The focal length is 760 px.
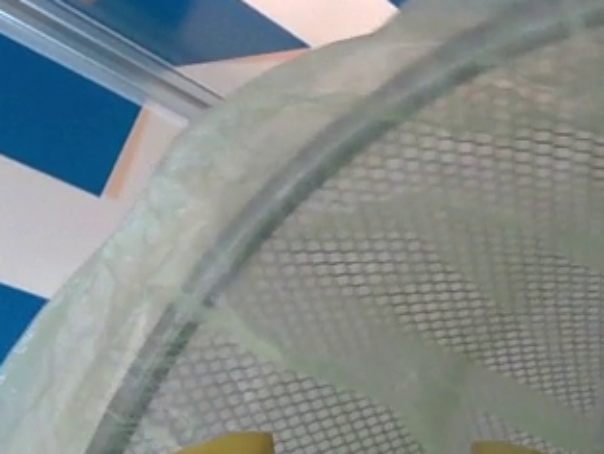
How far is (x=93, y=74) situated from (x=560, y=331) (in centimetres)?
64.0

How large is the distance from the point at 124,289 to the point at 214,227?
2.5cm

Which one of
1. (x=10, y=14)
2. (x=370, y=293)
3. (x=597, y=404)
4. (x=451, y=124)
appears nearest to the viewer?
(x=451, y=124)

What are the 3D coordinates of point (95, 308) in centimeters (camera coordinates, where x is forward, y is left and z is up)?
(15.9, 4.2, -1.7)

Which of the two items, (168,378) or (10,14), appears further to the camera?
(10,14)

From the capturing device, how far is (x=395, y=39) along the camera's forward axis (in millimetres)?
126

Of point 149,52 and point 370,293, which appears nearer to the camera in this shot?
point 370,293

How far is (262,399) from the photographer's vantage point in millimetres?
167

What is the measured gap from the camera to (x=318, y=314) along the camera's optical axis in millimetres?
156

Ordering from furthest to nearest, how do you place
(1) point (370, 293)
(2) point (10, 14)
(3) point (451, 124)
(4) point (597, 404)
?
(2) point (10, 14), (4) point (597, 404), (1) point (370, 293), (3) point (451, 124)

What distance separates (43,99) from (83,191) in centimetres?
9.4

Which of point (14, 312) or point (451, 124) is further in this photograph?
point (14, 312)

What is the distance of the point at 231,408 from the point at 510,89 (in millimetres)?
91

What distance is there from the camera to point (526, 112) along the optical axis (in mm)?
126

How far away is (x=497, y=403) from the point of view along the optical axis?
0.175 m

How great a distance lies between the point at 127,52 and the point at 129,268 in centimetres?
60.2

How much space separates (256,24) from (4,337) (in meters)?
0.398

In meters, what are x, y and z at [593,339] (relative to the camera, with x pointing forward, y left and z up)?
(0.166, -0.066, -0.025)

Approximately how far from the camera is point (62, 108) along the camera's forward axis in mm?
722

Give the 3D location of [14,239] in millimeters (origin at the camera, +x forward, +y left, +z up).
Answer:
(716, 263, -11)

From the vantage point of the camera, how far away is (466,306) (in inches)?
6.31

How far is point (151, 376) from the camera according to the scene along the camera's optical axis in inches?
6.31

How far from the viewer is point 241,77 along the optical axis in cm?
67.4
